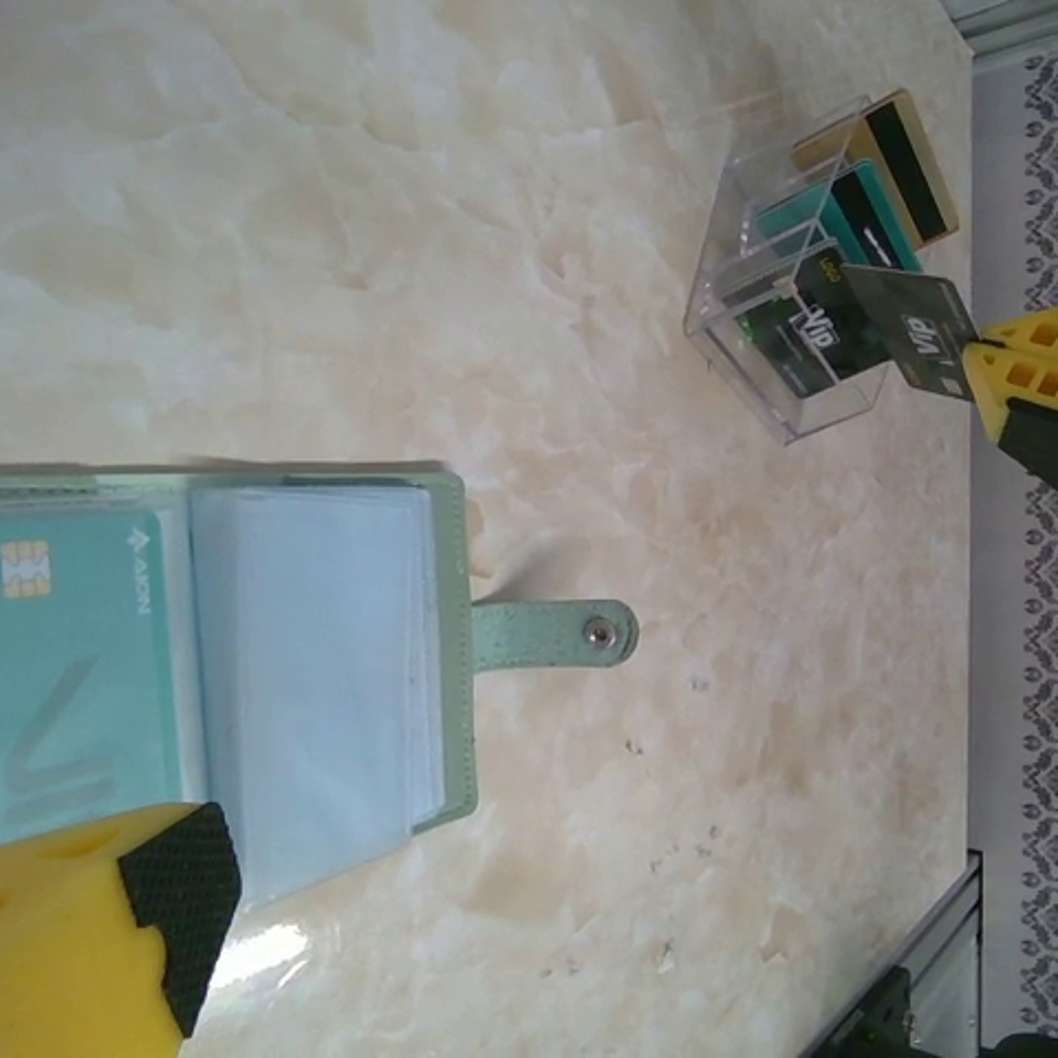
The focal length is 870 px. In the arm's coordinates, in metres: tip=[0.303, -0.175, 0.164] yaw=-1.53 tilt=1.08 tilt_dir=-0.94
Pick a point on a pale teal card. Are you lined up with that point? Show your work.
Pale teal card: pixel (62, 662)
Going straight down, the gripper lands at: (64, 727)
Offset right in the picture ≈ -0.001 m
Offset up in the picture ≈ 0.013 m
Picture right, in the arm's axes = (cos(yaw), sin(yaw)) = (cos(-1.53), sin(-1.53)) = (0.041, -0.999)
Picture up, in the arm's axes = (-sin(yaw), cos(yaw)) = (0.999, 0.041)
Move = offset right × picture right + offset up × picture up = -0.001 × (0.041, -0.999) + 0.013 × (0.999, 0.041) = (0.013, 0.002) m
Goal = tip + move = (0.303, -0.175) + (0.013, 0.002) = (0.316, -0.173) m
Length of the move = √(0.013² + 0.002²) = 0.013 m
Lined up (within 0.02 m)? 0.013 < 0.02, so yes
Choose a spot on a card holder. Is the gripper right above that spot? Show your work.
Card holder: pixel (325, 662)
Going straight down, the gripper lands at: (64, 727)
Offset right in the picture ≈ 0.059 m
Offset up in the picture ≈ 0.009 m
Picture right, in the arm's axes = (cos(yaw), sin(yaw)) = (cos(-1.53), sin(-1.53)) = (0.041, -0.999)
Picture up, in the arm's axes = (-sin(yaw), cos(yaw)) = (0.999, 0.041)
Move = offset right × picture right + offset up × picture up = 0.059 × (0.041, -0.999) + 0.009 × (0.999, 0.041) = (0.011, -0.059) m
Goal = tip + move = (0.303, -0.175) + (0.011, -0.059) = (0.314, -0.234) m
Length of the move = √(0.011² + (-0.059)²) = 0.060 m
Lined up (within 0.02 m)? 0.060 ≥ 0.02, so no
